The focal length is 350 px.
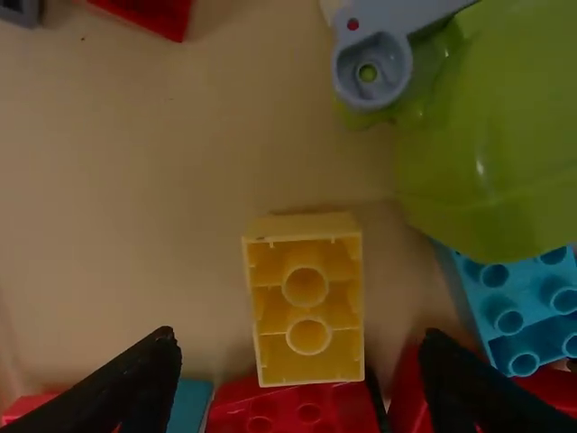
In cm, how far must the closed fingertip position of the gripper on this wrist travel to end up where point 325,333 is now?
1.3

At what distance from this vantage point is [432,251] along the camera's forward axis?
0.393ft

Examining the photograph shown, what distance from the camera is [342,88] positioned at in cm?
6.6

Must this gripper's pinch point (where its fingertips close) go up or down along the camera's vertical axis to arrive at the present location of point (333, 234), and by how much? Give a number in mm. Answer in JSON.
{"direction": "up", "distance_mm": 30}

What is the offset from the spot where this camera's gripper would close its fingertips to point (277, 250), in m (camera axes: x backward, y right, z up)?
(-0.008, -0.006, 0.026)

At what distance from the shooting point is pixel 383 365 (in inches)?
5.19

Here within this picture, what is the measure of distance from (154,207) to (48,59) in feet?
0.174

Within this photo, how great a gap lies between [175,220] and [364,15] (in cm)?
8.4

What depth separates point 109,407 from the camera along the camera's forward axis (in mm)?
62

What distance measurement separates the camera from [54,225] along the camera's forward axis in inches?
4.64

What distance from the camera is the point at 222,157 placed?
11.2 centimetres

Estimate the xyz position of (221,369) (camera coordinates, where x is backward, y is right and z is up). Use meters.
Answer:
(-0.133, -0.028, -0.057)

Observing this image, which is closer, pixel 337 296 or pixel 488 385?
pixel 488 385

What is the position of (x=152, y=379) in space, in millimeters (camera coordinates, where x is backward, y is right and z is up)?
(-78, -32, -36)

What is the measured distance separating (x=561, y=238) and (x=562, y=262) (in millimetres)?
63

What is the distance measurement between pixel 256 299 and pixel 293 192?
36mm

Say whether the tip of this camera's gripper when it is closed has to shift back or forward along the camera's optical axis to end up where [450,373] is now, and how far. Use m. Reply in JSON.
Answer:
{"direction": "back", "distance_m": 0.018}

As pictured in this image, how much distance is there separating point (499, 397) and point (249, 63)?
0.101m

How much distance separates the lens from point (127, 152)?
0.111 metres

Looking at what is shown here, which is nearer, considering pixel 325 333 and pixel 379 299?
pixel 325 333

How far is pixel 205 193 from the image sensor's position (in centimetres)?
11.5

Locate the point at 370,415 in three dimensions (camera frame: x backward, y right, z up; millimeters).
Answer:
(-109, 23, -61)

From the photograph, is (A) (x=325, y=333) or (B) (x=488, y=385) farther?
(A) (x=325, y=333)

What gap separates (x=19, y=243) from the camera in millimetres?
120
